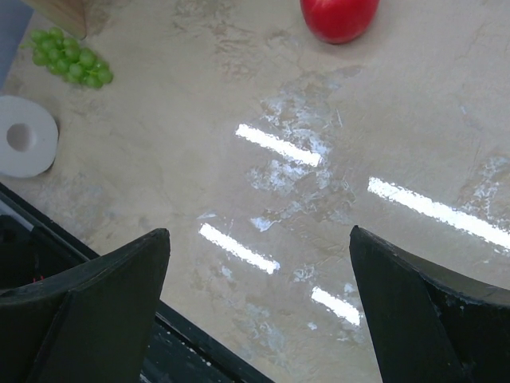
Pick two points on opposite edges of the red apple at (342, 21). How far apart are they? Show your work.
Physical span ≈ 6.4 cm
Edge pixels: (305, 21), (370, 21)
Span in pixels = 370 - 305 = 65 px
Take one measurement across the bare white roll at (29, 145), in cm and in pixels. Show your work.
Physical span ≈ 10.6 cm
Edge pixels: (29, 100), (29, 176)
Span in pixels = 176 - 100 = 76 px
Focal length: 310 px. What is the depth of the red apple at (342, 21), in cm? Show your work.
Depth = focal length × physical span / span in pixels = 310 × 6.4 / 65 = 30.5 cm
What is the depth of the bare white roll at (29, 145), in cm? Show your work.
Depth = focal length × physical span / span in pixels = 310 × 10.6 / 76 = 43.2 cm
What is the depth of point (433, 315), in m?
0.077
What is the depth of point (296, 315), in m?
0.323
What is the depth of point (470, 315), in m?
0.063
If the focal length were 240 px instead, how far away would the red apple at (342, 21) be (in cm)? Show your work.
Depth = focal length × physical span / span in pixels = 240 × 6.4 / 65 = 23.6 cm
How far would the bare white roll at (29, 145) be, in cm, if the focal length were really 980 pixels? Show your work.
Depth = focal length × physical span / span in pixels = 980 × 10.6 / 76 = 136.7 cm
